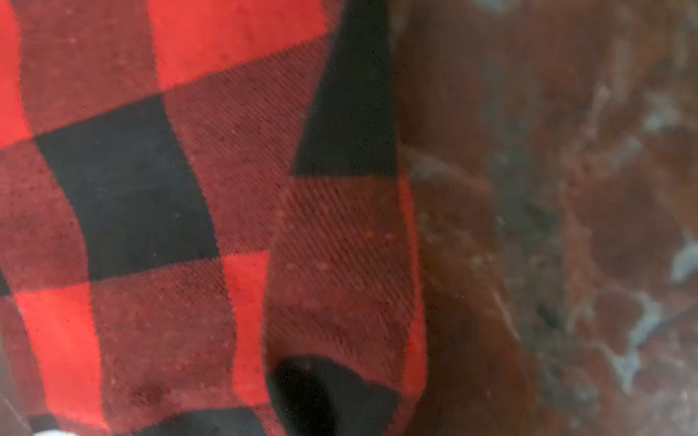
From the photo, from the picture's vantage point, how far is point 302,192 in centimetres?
9.5

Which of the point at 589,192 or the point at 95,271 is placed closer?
the point at 589,192

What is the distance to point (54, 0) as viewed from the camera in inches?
4.28

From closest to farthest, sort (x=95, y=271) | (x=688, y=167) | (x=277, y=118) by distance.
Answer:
(x=688, y=167)
(x=277, y=118)
(x=95, y=271)

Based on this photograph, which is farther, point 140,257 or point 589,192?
point 140,257

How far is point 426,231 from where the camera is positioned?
0.092 meters

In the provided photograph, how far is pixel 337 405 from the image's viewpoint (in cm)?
10.0

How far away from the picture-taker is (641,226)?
80 millimetres

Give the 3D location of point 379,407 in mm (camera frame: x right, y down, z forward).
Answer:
(6, 38, 97)

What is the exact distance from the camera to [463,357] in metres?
0.093

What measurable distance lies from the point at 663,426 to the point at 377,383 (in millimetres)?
52

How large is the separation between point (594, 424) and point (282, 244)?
2.71 inches

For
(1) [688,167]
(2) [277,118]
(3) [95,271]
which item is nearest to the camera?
(1) [688,167]

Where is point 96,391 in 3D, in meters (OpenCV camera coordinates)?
(-0.072, 0.046, 0.127)

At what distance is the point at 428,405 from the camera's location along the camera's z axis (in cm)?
9.8

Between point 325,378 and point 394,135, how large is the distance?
0.167ft

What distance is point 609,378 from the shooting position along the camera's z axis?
0.085 metres

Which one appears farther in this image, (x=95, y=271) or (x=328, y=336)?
(x=95, y=271)

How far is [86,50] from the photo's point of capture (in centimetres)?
10.7

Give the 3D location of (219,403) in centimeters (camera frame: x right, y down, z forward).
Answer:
(-3.3, 4.4, 11.3)

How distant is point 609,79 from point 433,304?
0.048m

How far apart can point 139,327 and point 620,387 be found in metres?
0.109
